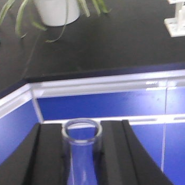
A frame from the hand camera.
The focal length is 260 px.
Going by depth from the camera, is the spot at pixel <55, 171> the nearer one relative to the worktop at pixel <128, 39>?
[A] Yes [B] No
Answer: [A]
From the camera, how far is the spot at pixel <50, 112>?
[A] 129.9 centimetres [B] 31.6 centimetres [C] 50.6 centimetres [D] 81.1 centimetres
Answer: [D]
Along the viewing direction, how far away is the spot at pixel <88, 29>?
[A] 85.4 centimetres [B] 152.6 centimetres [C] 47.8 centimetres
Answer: [A]
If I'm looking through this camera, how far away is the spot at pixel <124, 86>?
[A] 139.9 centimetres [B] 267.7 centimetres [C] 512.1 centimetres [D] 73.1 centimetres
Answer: [D]
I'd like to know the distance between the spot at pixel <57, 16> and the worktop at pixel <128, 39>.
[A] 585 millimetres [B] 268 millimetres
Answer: [B]
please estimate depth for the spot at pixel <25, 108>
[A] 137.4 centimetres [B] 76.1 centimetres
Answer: [B]
